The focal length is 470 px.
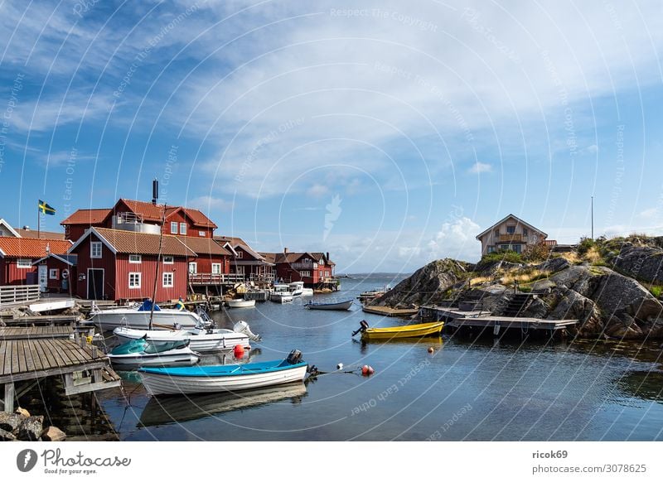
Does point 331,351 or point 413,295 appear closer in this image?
point 331,351

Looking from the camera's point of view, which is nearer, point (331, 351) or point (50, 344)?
point (50, 344)

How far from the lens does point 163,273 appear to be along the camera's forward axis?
1951 inches

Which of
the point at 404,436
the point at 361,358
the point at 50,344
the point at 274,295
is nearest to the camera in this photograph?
the point at 404,436

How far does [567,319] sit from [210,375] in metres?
29.0

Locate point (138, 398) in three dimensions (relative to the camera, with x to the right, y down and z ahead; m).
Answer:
(-8.07, 6.61, 19.80)

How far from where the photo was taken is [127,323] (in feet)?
119

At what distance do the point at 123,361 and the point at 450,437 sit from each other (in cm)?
1783

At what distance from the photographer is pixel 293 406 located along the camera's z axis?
19188 mm

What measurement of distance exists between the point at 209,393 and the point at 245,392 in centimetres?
159

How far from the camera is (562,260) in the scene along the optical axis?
4622cm

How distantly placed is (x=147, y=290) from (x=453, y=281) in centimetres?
3570

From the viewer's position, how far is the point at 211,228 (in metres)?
75.4

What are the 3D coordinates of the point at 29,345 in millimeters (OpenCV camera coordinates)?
(-12020, 4172, 18812)

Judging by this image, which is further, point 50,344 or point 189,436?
point 50,344

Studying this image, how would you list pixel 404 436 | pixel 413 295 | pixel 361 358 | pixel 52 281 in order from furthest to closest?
pixel 413 295 > pixel 52 281 > pixel 361 358 > pixel 404 436

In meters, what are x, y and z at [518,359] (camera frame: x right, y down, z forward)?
(11.33, 7.16, 28.67)

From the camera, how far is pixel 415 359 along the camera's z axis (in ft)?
95.1

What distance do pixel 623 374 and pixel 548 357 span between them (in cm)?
557

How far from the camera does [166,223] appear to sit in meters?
67.5

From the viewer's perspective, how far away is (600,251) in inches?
1875

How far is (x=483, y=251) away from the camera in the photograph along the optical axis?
73125mm

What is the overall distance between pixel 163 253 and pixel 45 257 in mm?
11548
